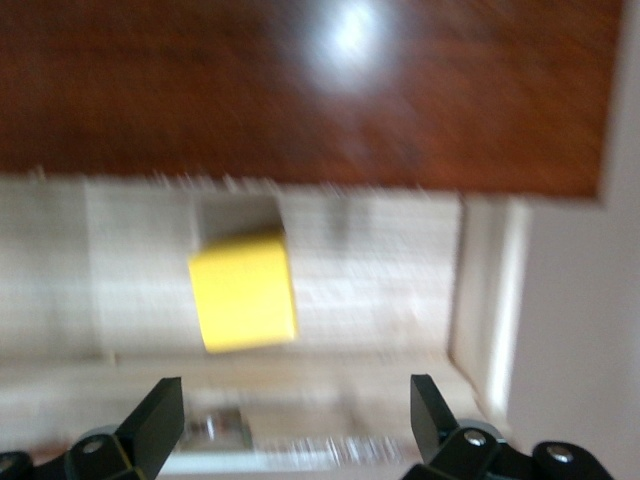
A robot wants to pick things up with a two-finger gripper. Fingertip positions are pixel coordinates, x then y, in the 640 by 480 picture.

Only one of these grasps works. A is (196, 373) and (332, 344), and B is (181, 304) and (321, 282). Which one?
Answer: B

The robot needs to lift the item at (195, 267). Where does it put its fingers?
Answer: [[190, 293], [309, 275]]

